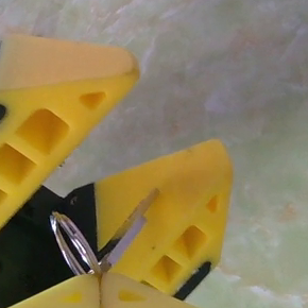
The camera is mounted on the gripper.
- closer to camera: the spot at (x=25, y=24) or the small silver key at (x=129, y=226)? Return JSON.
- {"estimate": "small silver key at (x=129, y=226)"}
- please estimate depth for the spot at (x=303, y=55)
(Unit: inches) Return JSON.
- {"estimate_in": 12.6}
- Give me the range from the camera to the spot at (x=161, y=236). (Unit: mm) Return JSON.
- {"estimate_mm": 130}
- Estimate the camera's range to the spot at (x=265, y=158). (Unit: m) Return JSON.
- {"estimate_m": 0.321}
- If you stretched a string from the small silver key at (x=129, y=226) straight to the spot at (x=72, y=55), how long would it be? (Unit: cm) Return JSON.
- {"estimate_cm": 6.1}
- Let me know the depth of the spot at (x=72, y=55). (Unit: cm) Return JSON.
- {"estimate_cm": 10.3}
